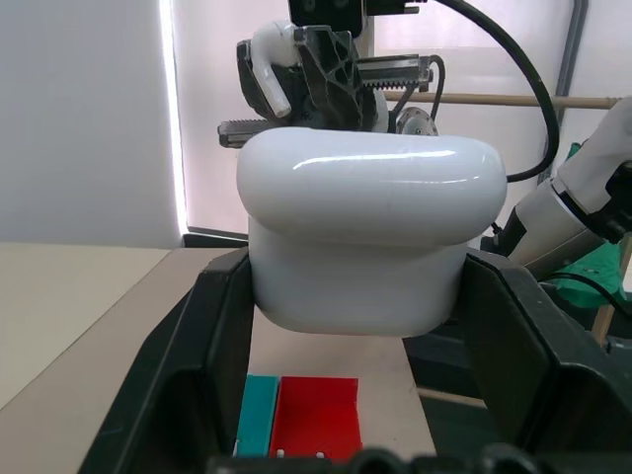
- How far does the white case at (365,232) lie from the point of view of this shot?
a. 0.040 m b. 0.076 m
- b
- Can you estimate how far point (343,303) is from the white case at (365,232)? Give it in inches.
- 0.8 in
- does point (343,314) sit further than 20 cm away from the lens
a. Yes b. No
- b
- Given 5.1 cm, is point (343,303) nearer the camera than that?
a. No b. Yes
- a
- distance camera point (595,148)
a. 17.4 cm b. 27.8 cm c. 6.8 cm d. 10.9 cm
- b
